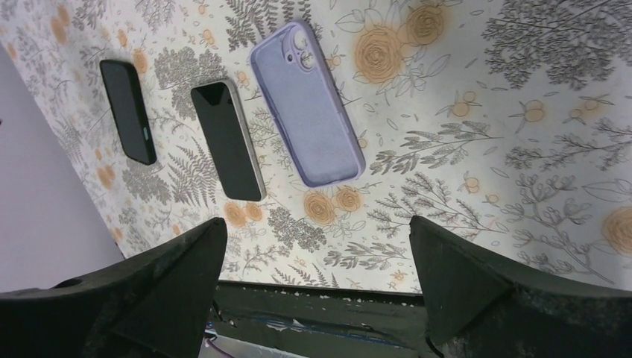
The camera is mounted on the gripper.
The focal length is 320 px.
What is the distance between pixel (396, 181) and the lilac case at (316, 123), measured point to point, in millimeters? 95 mm
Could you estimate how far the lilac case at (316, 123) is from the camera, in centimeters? 31.3 cm
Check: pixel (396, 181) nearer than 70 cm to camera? Yes
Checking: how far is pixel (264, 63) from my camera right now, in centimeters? 31.6 cm
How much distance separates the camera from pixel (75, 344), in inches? 2.3 in
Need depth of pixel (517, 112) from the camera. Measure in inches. 8.8 in
